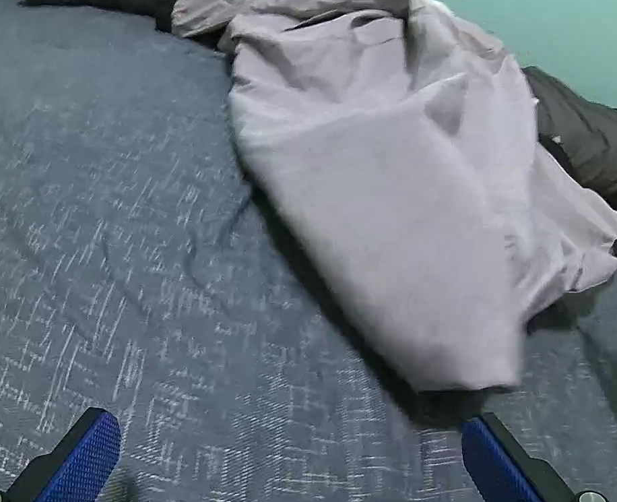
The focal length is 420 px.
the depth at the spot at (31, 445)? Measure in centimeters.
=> 12.4 centimeters.
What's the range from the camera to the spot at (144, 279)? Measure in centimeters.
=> 21.3 centimeters.
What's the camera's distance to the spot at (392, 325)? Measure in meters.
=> 0.212 meters.
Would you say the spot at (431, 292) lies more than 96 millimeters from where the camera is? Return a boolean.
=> True
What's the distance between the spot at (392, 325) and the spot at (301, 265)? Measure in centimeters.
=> 8.4 centimeters.
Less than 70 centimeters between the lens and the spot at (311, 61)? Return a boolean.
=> True
